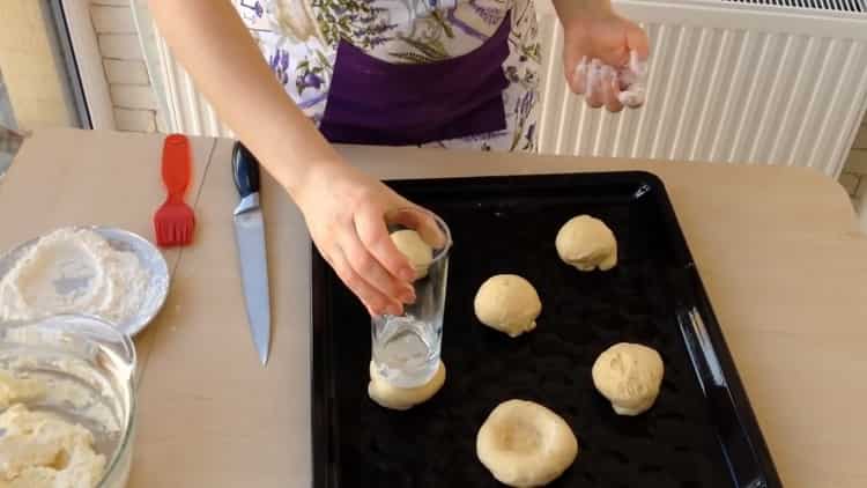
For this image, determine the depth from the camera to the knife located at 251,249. 157.4 cm
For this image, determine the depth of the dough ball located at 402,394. 140.7 cm
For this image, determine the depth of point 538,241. 161.4 cm
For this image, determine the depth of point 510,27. 175.5 cm
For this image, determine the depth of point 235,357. 146.5 cm
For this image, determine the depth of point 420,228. 137.2 cm
